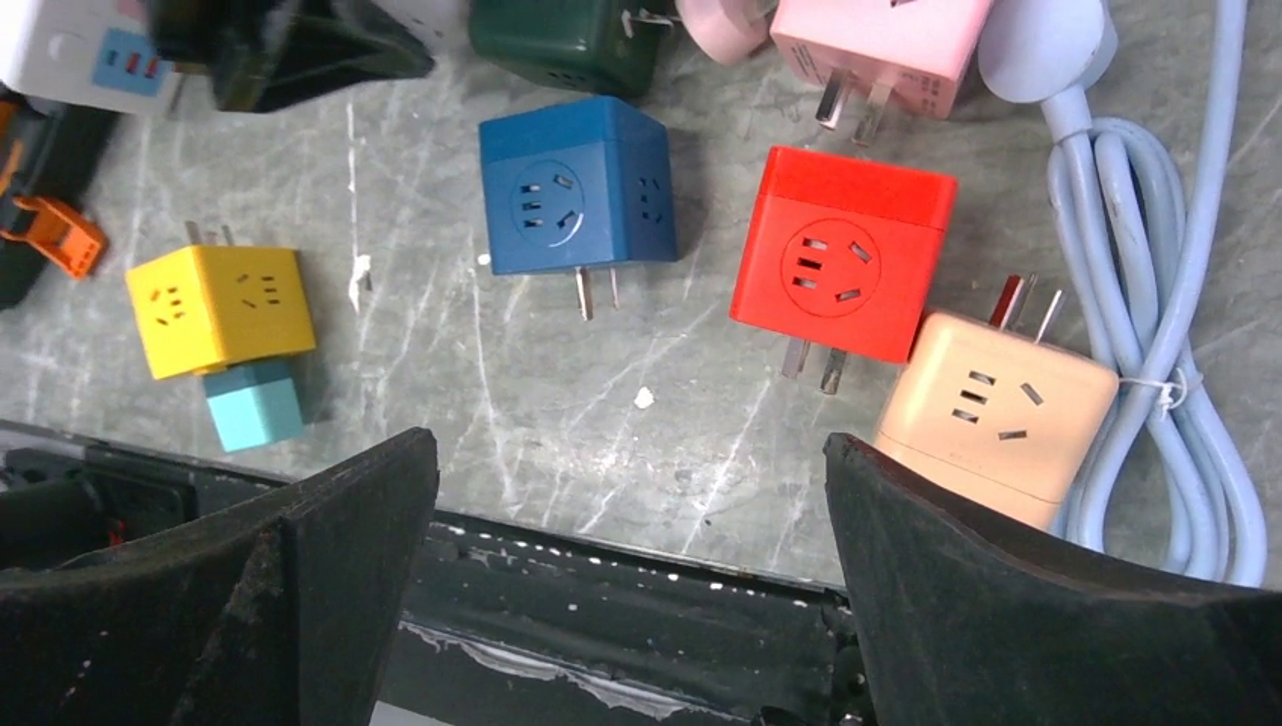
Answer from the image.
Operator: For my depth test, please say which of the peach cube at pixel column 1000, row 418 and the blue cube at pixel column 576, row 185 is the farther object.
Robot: That's the blue cube.
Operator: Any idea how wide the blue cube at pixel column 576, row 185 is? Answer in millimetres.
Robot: It's about 75 millimetres across.
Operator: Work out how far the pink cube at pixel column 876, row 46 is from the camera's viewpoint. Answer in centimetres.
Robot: It's roughly 19.4 centimetres from the lens.
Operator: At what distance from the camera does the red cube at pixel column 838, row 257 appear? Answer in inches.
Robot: Looks like 8.1 inches.
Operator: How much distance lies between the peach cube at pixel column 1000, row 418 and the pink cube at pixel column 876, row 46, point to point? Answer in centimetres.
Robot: My estimate is 11.9 centimetres.
